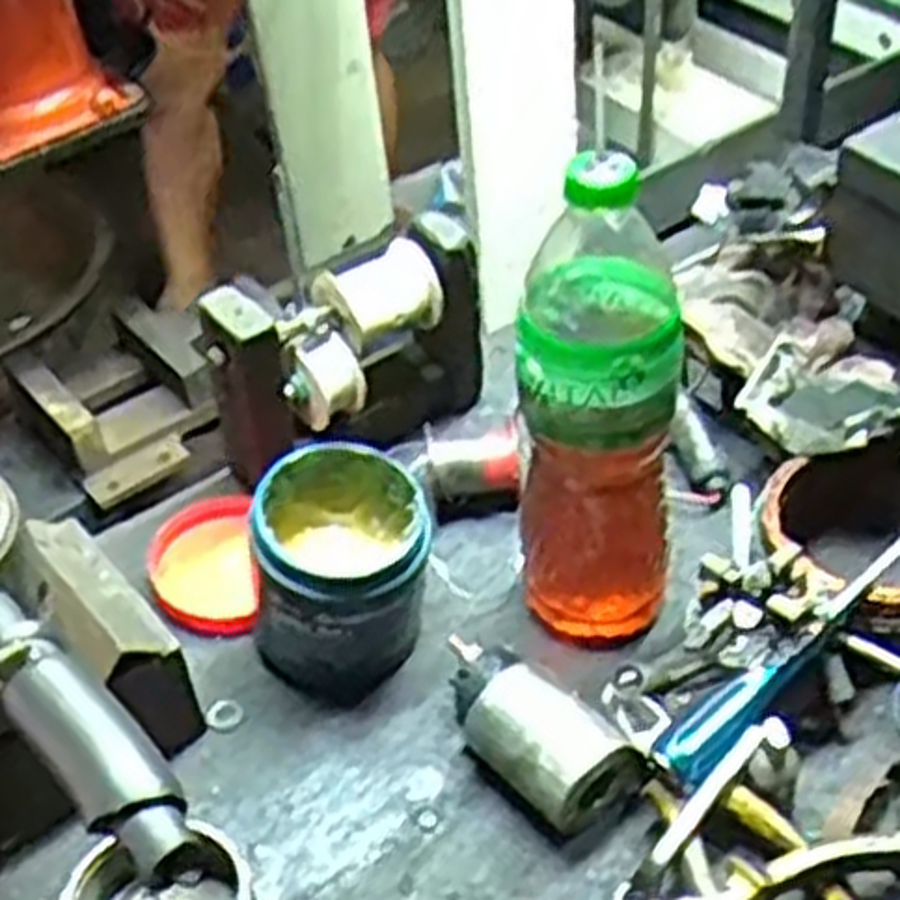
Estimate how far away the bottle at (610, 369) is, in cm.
68.6
